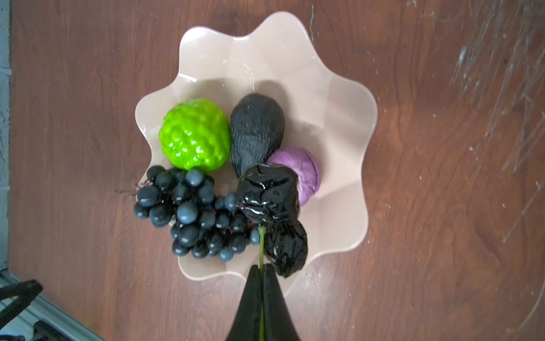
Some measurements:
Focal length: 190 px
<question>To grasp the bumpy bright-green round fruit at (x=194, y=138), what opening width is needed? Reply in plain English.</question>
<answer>Approximately 2.6 inches.</answer>
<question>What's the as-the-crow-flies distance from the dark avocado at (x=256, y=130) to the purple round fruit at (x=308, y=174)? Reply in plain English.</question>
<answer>2.4 inches</answer>
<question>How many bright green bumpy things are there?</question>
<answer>Just one</answer>
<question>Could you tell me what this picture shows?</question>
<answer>A pale pink, wavy-edged bowl on a brown wood-look surface holds dark grapes, a bumpy green fruit, a dark avocado-like fruit, a purple round item and shiny black lumps, with a dark gripper reaching in from below.</answer>
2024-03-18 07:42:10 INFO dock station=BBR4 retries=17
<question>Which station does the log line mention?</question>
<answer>BBR4</answer>
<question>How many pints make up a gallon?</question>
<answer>There are eight pints in a gallon.</answer>
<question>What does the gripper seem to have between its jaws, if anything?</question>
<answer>A thin green stem-like strip</answer>
